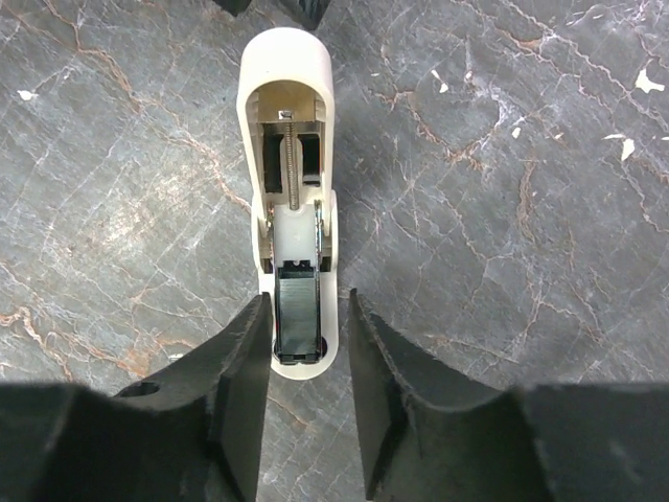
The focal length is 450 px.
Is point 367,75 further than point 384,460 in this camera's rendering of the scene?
Yes

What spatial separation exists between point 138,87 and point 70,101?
0.99 inches

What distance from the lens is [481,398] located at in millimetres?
68

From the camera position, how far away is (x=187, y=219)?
0.16m

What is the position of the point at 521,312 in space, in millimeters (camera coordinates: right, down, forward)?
(69, 23, 171)

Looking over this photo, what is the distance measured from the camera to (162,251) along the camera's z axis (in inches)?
6.40

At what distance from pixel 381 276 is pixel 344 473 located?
0.07 meters

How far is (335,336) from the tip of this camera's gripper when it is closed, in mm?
19

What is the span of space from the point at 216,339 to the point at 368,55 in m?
0.12

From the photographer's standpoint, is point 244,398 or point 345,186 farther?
point 345,186

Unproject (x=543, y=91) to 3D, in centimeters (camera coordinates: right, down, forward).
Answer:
(7.6, -5.8, 16.8)

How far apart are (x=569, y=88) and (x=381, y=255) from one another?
0.09m

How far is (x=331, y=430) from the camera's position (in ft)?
0.55

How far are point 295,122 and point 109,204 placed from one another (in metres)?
0.08

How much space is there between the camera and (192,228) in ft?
0.54

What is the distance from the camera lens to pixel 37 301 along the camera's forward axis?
6.32 inches

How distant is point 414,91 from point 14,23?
14.7 cm

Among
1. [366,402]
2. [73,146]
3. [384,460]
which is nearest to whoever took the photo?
[384,460]

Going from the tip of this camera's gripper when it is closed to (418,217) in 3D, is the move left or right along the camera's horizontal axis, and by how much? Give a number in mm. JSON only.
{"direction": "right", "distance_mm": 39}

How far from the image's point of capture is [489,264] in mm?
170

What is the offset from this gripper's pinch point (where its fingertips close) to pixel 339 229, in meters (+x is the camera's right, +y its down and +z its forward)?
(0.010, -0.025, 0.017)

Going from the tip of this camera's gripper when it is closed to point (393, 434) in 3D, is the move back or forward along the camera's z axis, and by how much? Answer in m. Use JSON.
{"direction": "back", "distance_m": 0.085}

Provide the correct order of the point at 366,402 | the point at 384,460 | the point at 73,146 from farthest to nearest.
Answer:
the point at 73,146 > the point at 366,402 > the point at 384,460

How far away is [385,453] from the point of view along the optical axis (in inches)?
2.82

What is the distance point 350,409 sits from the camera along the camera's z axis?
6.64 inches

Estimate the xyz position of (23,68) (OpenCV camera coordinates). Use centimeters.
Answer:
(-11.2, -6.6, 15.7)

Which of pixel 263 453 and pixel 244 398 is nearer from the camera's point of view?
pixel 244 398
